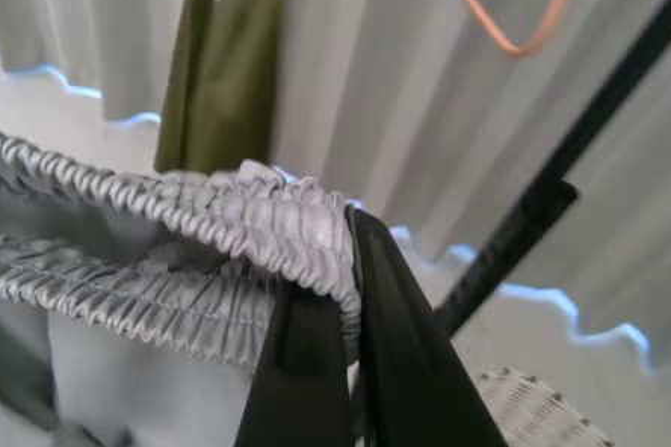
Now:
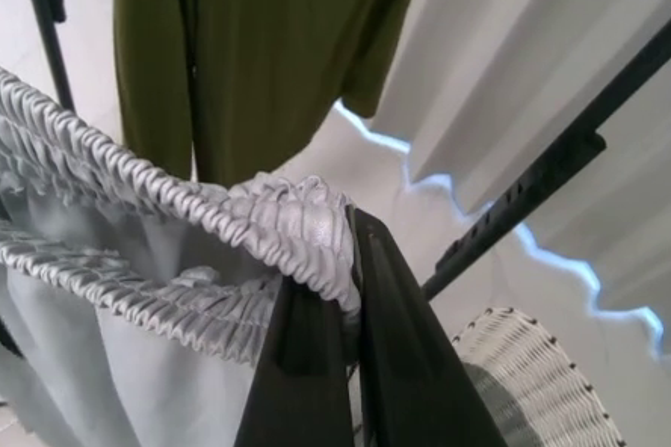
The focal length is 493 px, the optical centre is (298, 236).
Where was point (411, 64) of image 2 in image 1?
[347, 123]
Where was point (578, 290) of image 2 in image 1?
[556, 319]
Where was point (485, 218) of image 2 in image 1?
[462, 282]
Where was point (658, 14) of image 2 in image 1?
[575, 44]
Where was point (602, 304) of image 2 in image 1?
[584, 329]
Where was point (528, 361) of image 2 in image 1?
[535, 422]
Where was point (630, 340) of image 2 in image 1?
[619, 360]
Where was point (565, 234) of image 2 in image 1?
[532, 265]
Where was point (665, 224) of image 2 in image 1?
[626, 240]
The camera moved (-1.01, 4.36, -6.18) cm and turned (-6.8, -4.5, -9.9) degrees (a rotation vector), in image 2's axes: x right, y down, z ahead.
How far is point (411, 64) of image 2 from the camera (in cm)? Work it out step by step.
Match in image 1: (347, 123)
Lens distortion: small
Corrected for the turn = (347, 123) rotated by (6.8, 4.5, 9.9) degrees = (414, 72)
Shift in y = 72 - 64 = 8 px, too small to triangulate
Depth by eye ~ 119.5 cm
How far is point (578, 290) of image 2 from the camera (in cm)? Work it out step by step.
Match in image 1: (556, 319)
Lens distortion: small
Corrected for the turn = (556, 319) rotated by (6.8, 4.5, 9.9) degrees = (588, 310)
Shift in y = 310 - 290 = 20 px
Pixels from centre = 310 - 236 = 74 px
Depth = (focal length * move down - pixels from centre * move ahead) / shift = (493 * 4.36 - 74 * (-6.18)) / 20 = (2149.48 - (-457.32)) / 20 = 2606.8 / 20 = 130.3 cm
